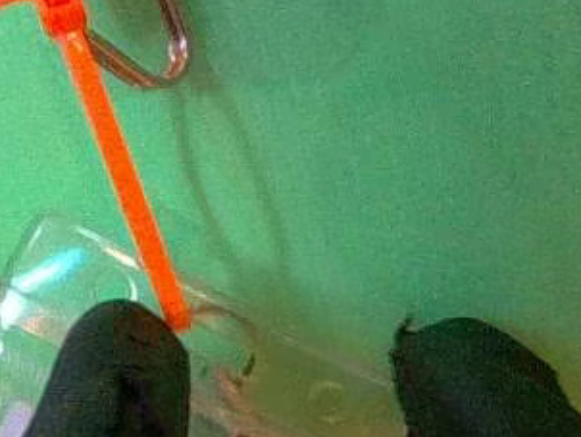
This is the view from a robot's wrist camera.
Estimate the camera's range to the point at [272, 226]. Answer: roughly 0.112 meters
If I'm looking through this camera, how far away is the point at [222, 241]? Answer: roughly 0.118 meters
what is distance of the point at [295, 249] to the camera Answer: roughly 0.112 meters
